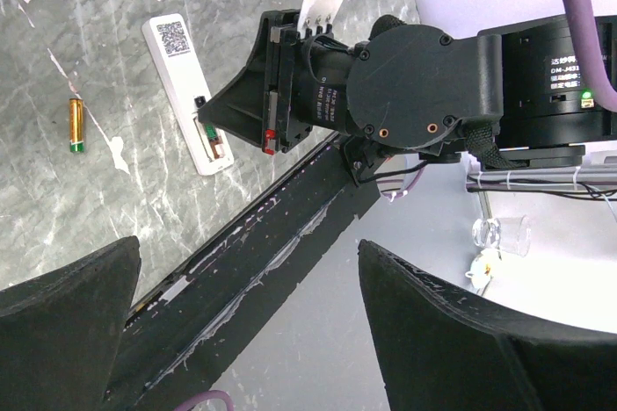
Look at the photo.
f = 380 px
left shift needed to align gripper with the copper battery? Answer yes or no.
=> yes
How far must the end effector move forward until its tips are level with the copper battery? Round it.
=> Around 17 centimeters forward.
